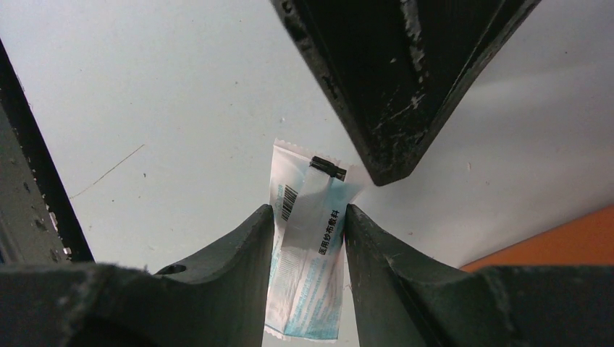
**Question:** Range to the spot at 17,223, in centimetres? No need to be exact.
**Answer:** roughly 24cm

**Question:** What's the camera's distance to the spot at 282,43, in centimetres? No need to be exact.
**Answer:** roughly 19cm

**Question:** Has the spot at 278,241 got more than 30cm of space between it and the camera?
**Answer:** no

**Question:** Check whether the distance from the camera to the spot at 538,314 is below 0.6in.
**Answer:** no

